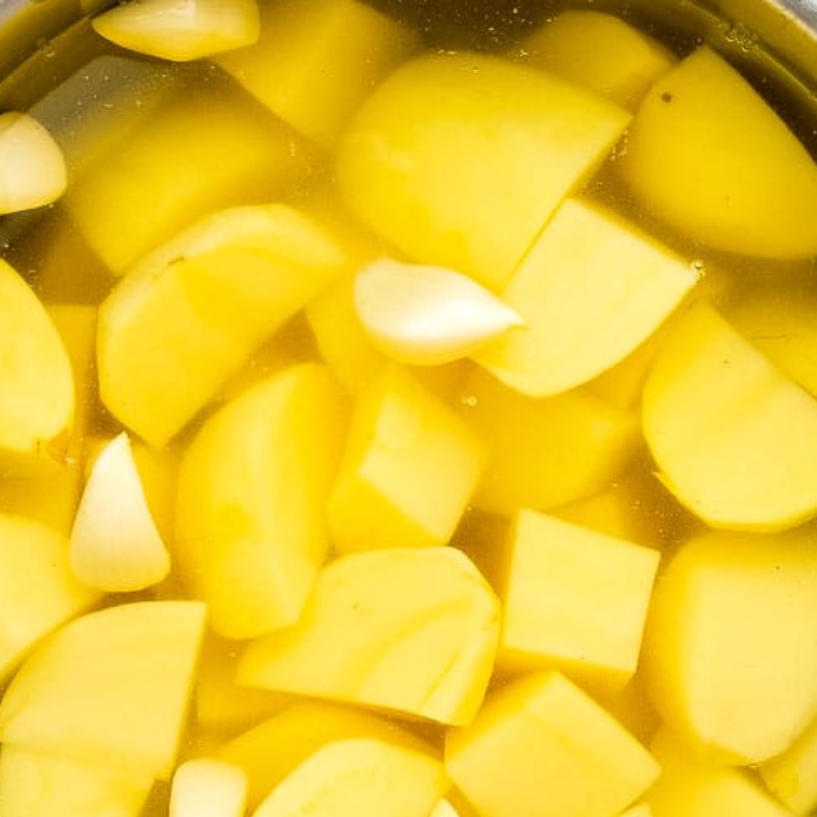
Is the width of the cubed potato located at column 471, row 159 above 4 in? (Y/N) N
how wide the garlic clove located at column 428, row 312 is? Around 0.8 in, I'd say.
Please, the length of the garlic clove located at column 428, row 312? I'd put the garlic clove located at column 428, row 312 at 1.3 in.
